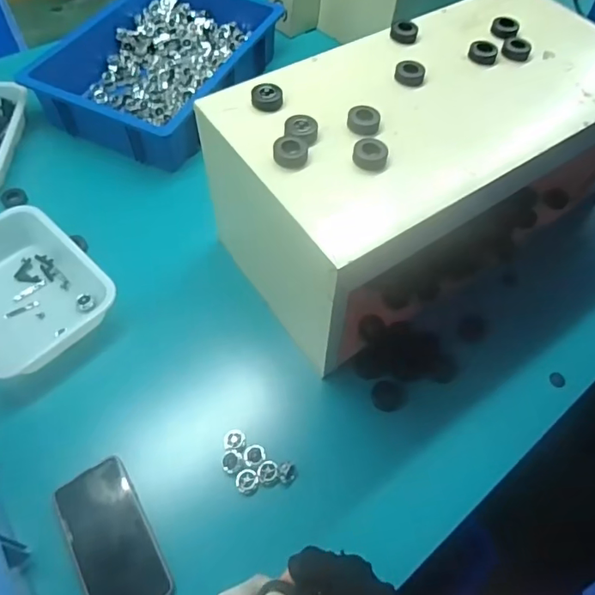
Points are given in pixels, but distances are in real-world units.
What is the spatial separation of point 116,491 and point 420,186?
0.497 meters

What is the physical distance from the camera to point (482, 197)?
1.784 feet

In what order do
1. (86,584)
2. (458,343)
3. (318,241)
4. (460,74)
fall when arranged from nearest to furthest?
(318,241)
(86,584)
(460,74)
(458,343)

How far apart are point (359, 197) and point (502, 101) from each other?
0.902 feet

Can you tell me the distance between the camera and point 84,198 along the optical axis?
2.853 feet

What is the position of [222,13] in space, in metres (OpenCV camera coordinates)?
(-0.176, -0.672, 1.110)

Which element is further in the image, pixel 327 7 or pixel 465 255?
pixel 327 7

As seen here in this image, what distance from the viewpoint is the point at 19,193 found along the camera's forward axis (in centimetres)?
86.1

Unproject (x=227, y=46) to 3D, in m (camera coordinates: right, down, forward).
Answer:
(-0.162, -0.579, 1.090)

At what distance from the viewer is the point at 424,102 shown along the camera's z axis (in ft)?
1.995

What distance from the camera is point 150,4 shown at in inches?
43.03

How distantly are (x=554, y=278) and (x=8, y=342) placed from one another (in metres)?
0.824

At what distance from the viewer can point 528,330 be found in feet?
2.487

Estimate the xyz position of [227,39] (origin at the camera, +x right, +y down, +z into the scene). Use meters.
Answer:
(-0.163, -0.601, 1.100)

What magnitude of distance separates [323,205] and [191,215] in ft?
1.262

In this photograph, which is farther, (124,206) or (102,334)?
(124,206)

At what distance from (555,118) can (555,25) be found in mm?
234

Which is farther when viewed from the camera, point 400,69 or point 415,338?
point 415,338

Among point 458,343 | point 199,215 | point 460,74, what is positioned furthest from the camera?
point 199,215

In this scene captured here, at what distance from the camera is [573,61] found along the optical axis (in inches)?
25.99

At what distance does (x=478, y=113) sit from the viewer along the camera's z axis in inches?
24.05

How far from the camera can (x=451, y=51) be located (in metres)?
0.670

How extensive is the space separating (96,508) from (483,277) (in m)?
0.623
